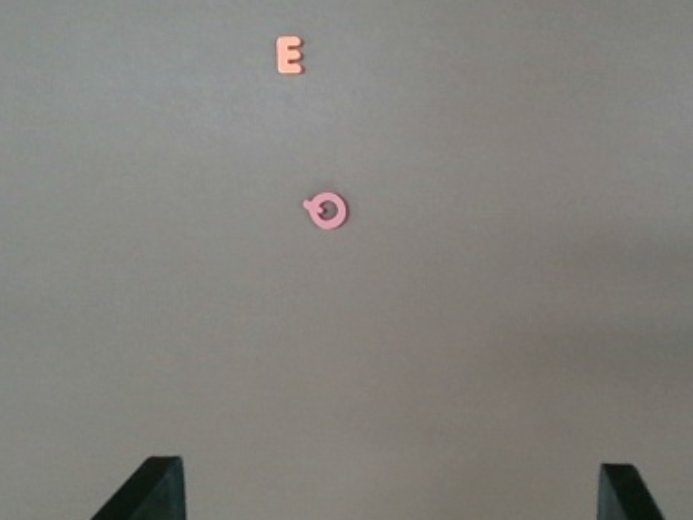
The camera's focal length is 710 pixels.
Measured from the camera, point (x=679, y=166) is 58.8 centimetres away.
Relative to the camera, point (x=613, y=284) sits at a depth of 61.3 centimetres.
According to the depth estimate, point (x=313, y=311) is 65.9 centimetres from the camera.
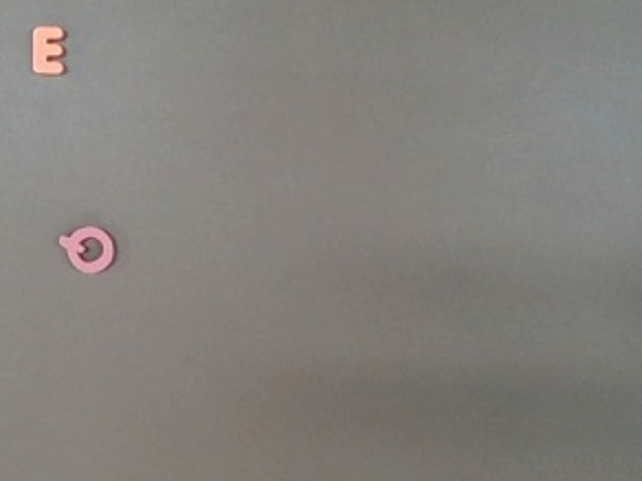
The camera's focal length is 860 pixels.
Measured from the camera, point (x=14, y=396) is 59.1 centimetres away.
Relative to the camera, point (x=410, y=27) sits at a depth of 59.7 centimetres.
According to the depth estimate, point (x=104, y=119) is 57.9 centimetres from the camera.
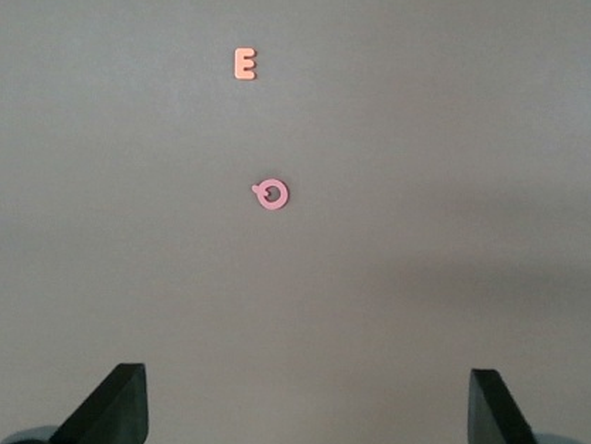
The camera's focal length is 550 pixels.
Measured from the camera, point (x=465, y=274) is 59.0 centimetres away.
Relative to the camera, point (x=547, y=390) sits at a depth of 60.2 centimetres.
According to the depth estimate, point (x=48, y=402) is 66.9 centimetres from the camera.
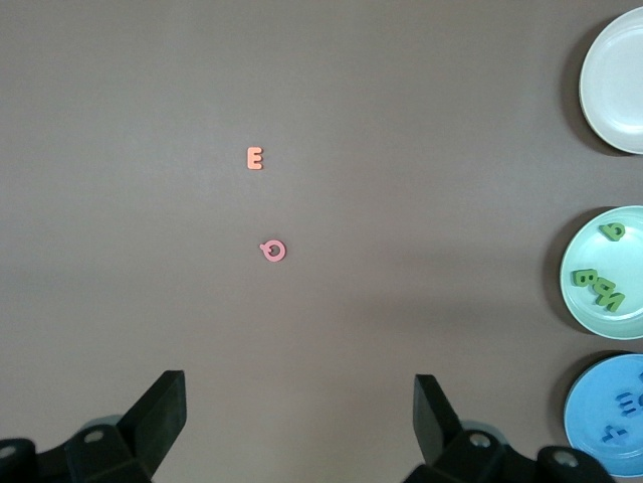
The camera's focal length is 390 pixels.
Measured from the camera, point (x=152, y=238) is 59.7 centimetres away.
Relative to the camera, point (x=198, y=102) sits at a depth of 57.2 centimetres.
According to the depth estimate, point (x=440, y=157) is 57.3 centimetres from the camera.
